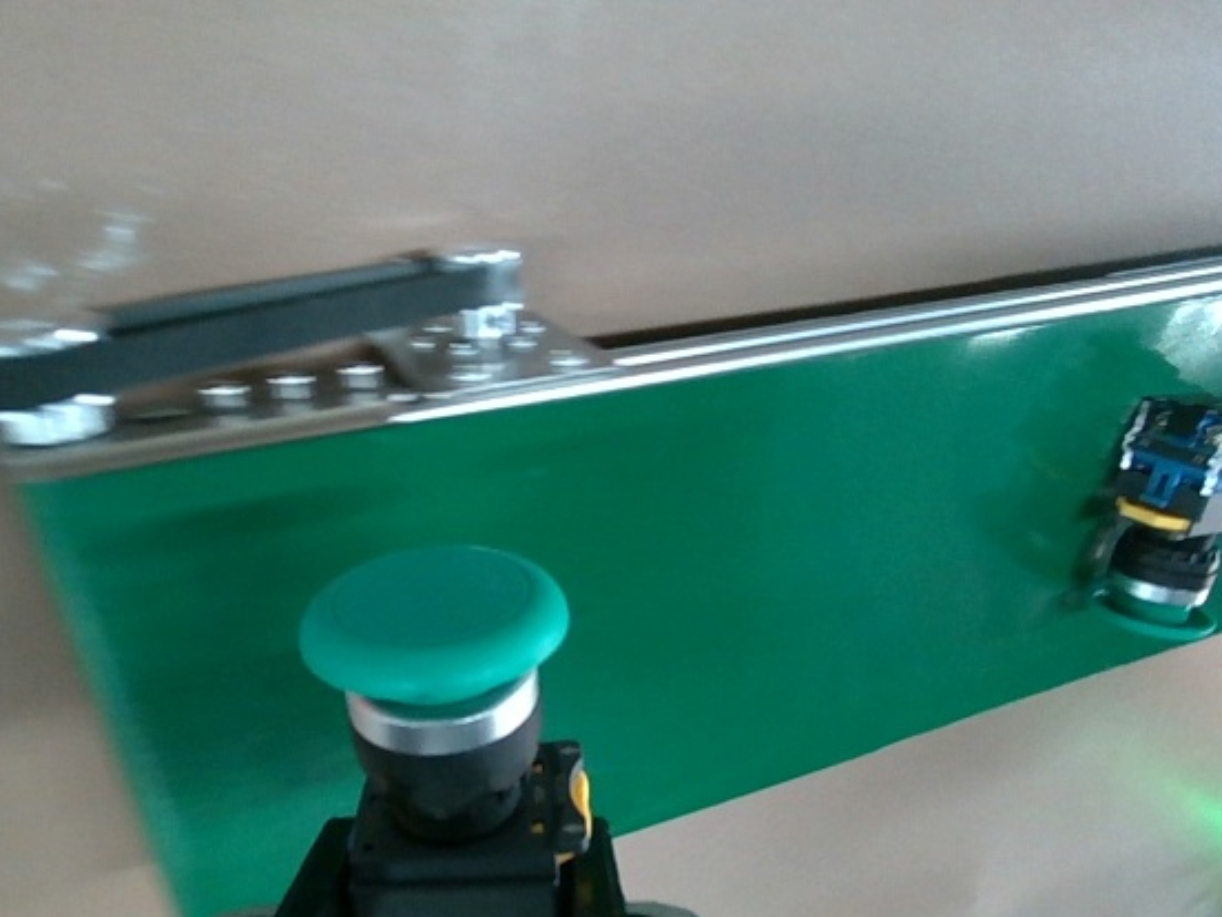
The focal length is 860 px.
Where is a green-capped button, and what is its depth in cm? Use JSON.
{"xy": [432, 625], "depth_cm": 12.0}
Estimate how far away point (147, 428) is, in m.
0.176
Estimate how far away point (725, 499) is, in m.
0.228
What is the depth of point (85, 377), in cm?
16.8
